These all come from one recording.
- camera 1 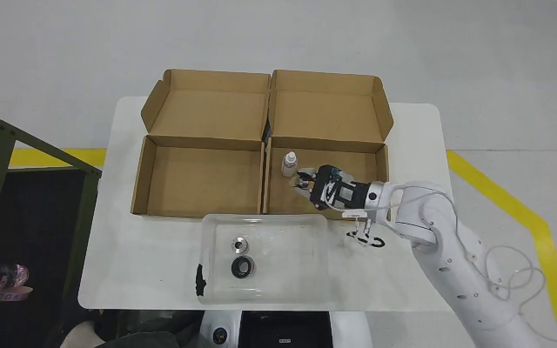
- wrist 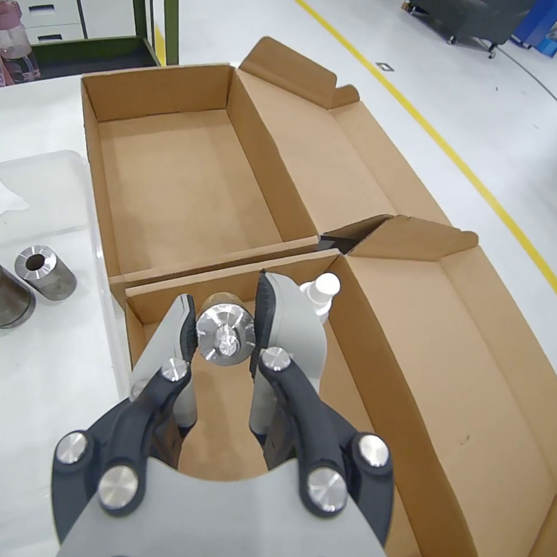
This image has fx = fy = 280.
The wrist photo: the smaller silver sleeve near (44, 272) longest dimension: 6.1 centimetres
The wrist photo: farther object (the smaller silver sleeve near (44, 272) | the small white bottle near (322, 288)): The smaller silver sleeve
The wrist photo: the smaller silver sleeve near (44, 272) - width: 3.6 centimetres
